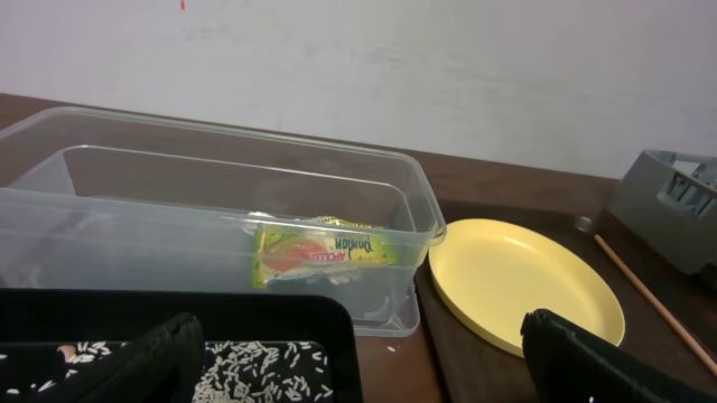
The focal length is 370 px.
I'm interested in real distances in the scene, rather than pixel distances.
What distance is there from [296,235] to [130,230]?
0.102m

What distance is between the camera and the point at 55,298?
0.221m

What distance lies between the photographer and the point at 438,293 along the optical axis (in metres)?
0.333

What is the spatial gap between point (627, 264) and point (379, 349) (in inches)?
13.39

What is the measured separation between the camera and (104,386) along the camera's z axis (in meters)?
0.063

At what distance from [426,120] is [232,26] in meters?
0.319

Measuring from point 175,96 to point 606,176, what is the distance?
0.759 m

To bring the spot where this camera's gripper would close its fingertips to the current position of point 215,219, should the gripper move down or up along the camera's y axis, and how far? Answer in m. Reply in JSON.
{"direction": "up", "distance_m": 0.023}

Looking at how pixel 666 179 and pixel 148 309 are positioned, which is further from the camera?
pixel 666 179

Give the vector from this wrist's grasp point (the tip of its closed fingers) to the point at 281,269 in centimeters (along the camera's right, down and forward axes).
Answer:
(-5.4, 1.2, 15.6)

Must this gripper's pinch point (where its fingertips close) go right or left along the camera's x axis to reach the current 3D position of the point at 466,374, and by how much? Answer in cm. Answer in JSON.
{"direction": "right", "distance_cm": 8.0}

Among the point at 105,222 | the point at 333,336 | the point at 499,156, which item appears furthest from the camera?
the point at 499,156

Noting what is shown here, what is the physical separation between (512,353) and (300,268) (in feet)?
0.610

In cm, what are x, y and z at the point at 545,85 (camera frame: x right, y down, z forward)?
(29.3, -18.6, 57.7)

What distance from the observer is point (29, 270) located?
0.784 ft

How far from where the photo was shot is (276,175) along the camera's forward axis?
346 millimetres

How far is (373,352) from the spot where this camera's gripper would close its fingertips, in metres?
0.197

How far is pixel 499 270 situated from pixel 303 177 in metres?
0.224

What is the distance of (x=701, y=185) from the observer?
1.438ft

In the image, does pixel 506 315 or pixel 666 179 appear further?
pixel 666 179

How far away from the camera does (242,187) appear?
351 mm

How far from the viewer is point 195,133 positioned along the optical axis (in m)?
0.318

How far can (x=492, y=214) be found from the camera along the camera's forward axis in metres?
0.466

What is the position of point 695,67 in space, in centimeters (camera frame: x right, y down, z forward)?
(53.6, -21.6, 57.9)

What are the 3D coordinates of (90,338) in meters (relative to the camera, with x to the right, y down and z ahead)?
(-0.180, 0.090, 0.238)

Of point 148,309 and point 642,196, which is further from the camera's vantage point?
point 642,196

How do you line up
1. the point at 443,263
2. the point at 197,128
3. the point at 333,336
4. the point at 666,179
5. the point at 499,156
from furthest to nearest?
1. the point at 499,156
2. the point at 666,179
3. the point at 443,263
4. the point at 197,128
5. the point at 333,336
